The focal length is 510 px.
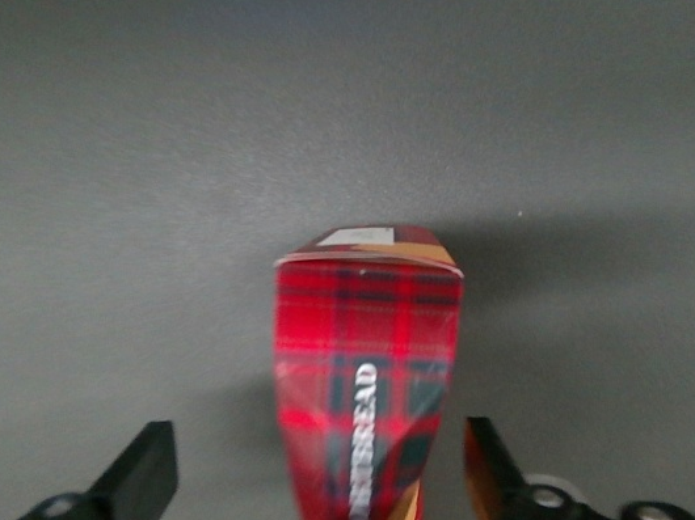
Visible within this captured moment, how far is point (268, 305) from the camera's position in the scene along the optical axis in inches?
8.55

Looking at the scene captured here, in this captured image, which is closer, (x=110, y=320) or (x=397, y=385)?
(x=397, y=385)

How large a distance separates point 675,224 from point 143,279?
0.737ft

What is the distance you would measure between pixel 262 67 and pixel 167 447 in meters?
0.149

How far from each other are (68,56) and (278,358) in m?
0.176

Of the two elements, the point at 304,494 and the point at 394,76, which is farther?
the point at 394,76

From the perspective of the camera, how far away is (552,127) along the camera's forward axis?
0.677ft

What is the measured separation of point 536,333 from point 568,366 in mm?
20

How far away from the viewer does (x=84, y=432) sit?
22.5 centimetres

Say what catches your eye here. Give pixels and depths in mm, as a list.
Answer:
- box (369, 384): 112 mm

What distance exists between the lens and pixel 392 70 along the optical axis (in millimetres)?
207

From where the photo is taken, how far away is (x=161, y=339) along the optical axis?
0.723 ft

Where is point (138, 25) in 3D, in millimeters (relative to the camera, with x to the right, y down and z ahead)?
(-87, -97, 210)

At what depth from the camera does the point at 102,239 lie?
0.716ft

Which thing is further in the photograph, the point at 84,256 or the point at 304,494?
the point at 84,256

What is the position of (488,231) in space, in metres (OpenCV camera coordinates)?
(0.059, -0.012, 0.211)

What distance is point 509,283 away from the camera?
0.213 metres

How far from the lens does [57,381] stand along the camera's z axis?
0.224m
